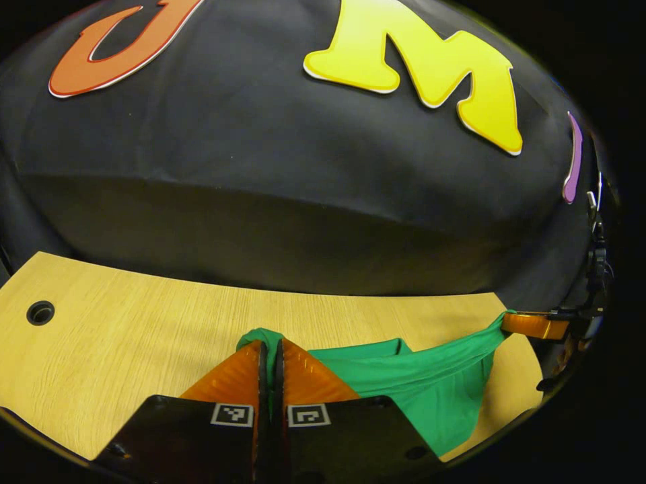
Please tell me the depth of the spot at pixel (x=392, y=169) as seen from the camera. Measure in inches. About 8.3 in
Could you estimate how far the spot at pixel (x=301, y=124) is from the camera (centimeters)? About 16.5 cm
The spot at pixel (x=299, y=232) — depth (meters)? About 0.236 m
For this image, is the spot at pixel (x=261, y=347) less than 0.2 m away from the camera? Yes
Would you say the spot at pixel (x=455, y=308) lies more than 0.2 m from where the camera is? Yes
